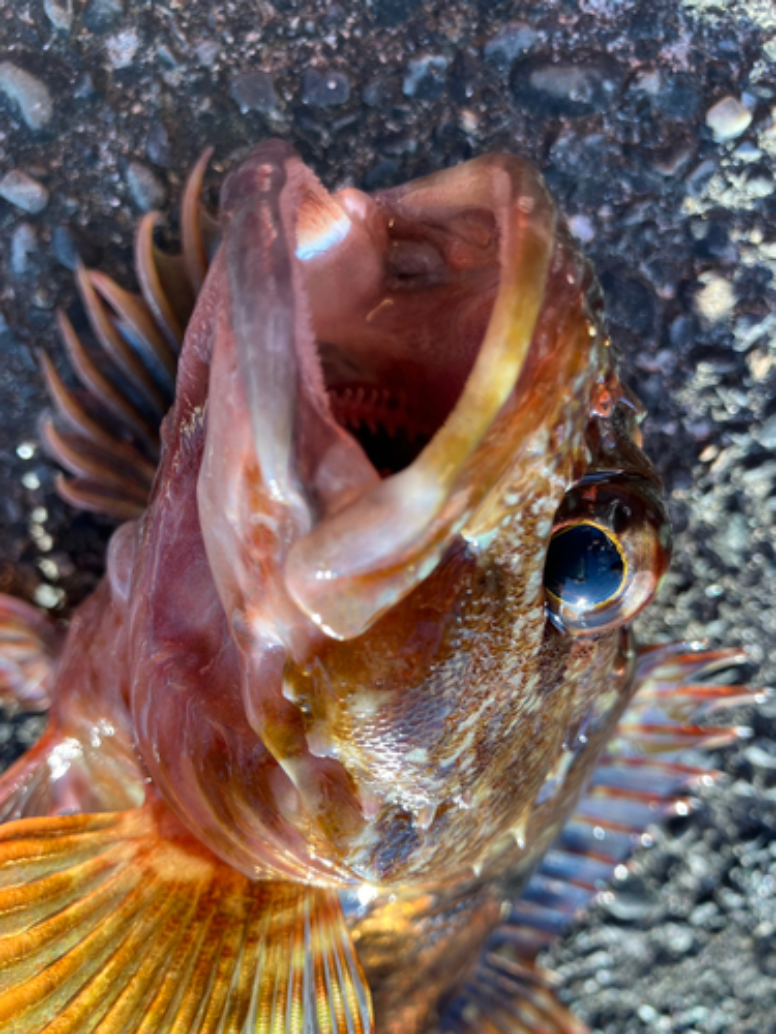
the small stone at pixel (565, 85) depth (from camera): 129 millimetres
length of the small stone at pixel (565, 85): 11 millimetres
the small stone at pixel (565, 85) width (real): 5 millimetres
